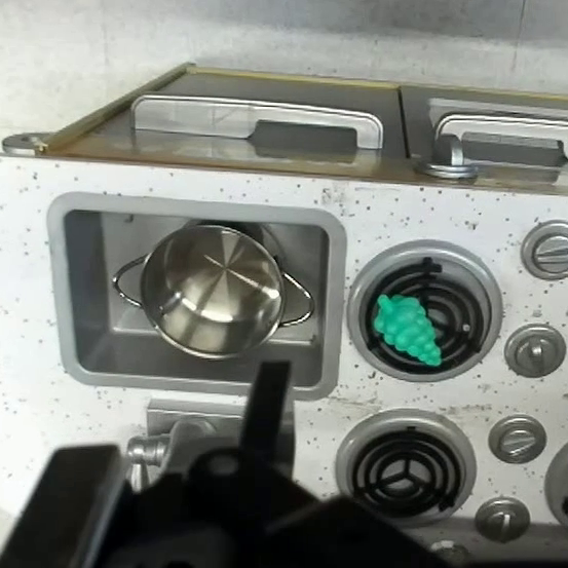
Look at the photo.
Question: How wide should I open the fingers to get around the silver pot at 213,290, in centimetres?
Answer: 13.0 cm.

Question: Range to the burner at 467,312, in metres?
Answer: 0.632 m.

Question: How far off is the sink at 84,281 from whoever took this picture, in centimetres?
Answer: 67.6 cm.

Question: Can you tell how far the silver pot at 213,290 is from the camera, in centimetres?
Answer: 69.9 cm.

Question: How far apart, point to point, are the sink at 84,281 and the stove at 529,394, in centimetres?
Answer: 41.1 cm.

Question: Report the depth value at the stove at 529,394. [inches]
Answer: 26.5 in.

